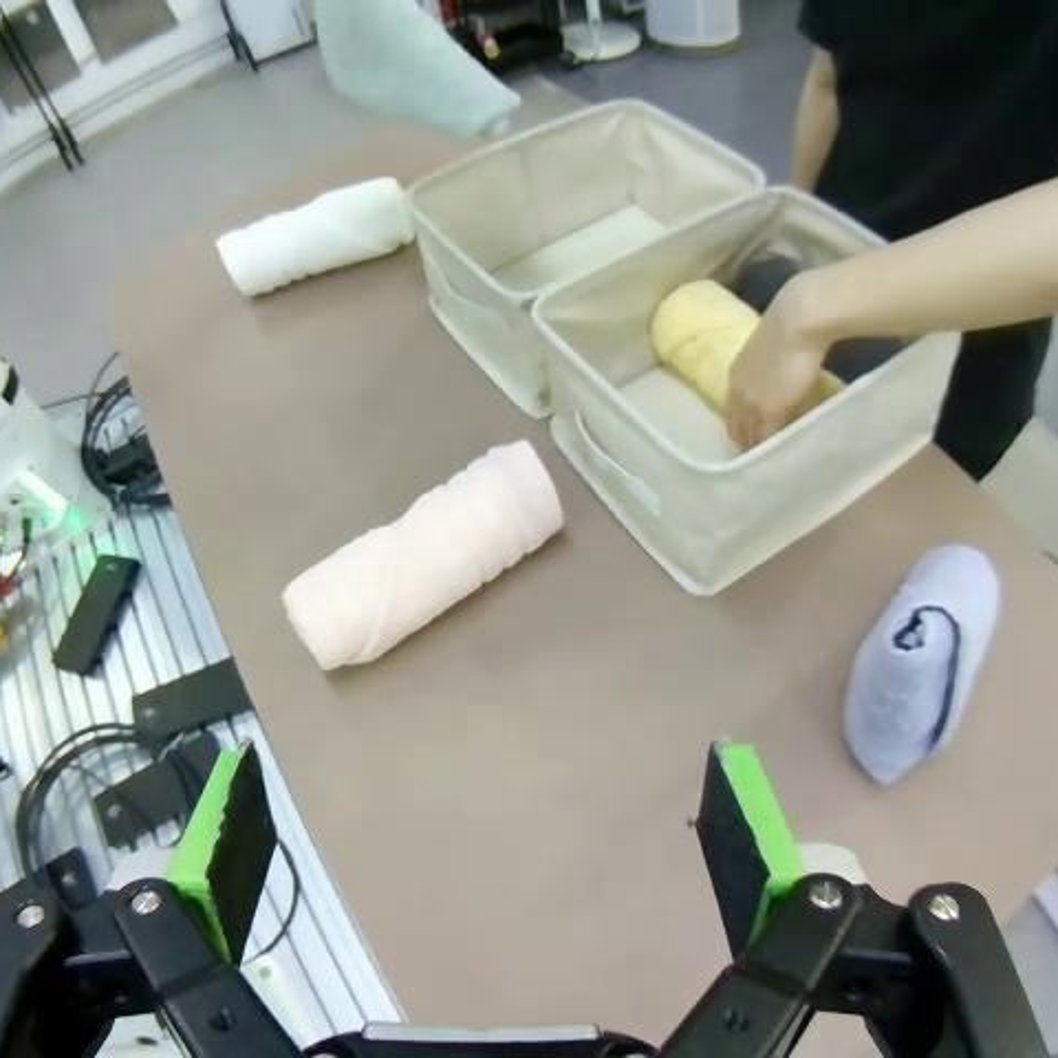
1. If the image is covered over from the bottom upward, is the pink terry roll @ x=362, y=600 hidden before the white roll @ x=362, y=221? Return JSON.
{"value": "yes"}
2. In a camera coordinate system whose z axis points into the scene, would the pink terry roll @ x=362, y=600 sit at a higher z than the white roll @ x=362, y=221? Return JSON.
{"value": "no"}
